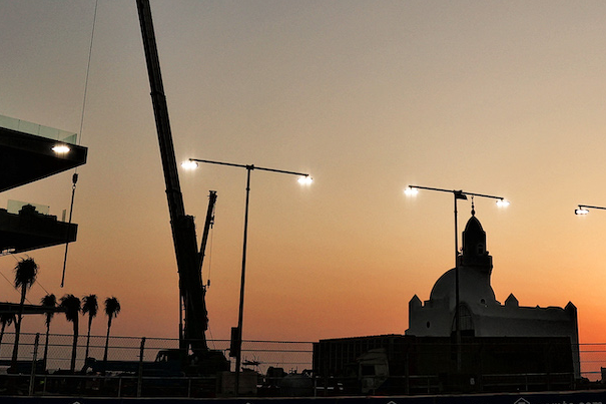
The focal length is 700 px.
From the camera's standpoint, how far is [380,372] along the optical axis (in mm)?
46340

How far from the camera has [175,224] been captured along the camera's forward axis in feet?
139

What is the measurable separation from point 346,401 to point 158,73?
85.9 feet

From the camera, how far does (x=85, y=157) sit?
55.0m

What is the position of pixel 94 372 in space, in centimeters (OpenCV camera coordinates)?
(-808, 661, 2844)

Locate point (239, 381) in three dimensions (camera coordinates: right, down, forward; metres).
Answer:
(-2.15, 6.21, 25.08)

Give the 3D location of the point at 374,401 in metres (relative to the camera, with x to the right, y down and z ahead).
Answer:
(2.29, 6.28, 22.59)

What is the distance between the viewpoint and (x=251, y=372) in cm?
2574

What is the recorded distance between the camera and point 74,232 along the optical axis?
56.3 meters

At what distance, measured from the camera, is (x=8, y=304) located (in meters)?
57.0

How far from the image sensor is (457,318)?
3042 centimetres

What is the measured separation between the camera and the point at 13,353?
23106 mm

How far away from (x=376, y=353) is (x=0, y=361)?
2715 centimetres

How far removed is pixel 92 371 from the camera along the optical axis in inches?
1152
